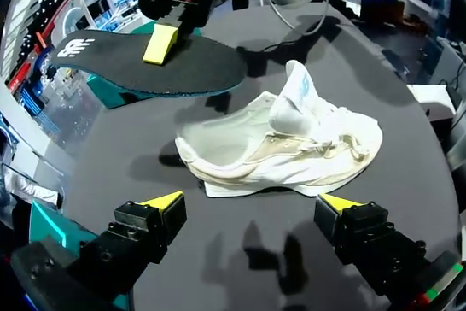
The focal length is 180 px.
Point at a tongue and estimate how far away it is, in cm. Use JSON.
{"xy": [294, 109], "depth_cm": 15.3}
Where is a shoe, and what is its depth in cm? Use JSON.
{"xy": [305, 144], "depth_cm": 18.8}
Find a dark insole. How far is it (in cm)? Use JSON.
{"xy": [206, 67], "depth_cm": 16.1}
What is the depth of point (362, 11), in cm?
215.7
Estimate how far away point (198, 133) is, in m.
0.21
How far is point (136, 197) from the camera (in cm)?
27.5
